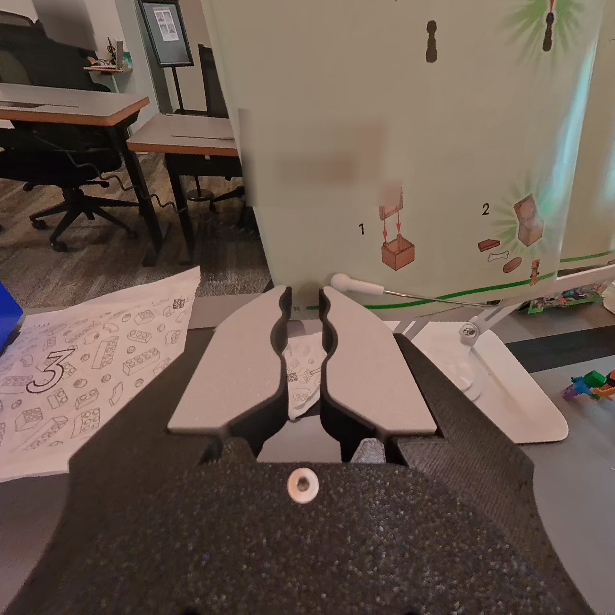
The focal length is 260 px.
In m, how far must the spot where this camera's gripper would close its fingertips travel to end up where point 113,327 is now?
0.213

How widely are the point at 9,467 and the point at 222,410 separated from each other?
206 millimetres

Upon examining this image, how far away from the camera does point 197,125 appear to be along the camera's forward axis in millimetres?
1433

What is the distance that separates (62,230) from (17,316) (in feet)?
5.938

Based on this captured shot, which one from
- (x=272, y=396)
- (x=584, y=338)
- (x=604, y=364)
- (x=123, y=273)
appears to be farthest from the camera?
(x=123, y=273)

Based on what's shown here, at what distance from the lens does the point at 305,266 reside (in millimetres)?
130

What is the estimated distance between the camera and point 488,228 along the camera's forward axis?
0.133 m

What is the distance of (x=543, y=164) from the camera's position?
130mm

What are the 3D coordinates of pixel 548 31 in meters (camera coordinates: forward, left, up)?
(0.111, -0.104, 0.118)

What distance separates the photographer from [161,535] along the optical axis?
0.139ft

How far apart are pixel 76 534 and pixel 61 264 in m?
2.023

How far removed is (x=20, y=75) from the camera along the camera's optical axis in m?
1.496

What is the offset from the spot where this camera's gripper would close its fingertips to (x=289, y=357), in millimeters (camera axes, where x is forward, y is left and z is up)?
(164, 20, -69)

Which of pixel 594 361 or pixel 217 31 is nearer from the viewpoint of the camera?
pixel 217 31

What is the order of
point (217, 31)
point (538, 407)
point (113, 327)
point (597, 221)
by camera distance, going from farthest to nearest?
point (538, 407)
point (113, 327)
point (597, 221)
point (217, 31)

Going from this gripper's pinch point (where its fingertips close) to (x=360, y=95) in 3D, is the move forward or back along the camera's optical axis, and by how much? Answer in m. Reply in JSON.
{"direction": "back", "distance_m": 0.040}

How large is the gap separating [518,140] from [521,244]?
5.1 cm

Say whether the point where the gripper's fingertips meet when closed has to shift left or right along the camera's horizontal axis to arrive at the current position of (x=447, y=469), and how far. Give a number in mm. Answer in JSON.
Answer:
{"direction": "right", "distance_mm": 31}

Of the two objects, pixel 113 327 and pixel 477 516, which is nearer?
pixel 477 516

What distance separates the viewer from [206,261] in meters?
1.637

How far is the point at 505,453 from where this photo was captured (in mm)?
59

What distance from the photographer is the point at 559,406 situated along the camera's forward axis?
0.976ft

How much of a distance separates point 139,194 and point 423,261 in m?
1.823

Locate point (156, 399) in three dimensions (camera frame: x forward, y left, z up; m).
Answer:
(0.068, 0.040, -0.024)

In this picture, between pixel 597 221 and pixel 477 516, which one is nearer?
pixel 477 516

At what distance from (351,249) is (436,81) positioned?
0.246ft

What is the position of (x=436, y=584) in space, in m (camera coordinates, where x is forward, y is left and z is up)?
(0.038, -0.019, -0.041)
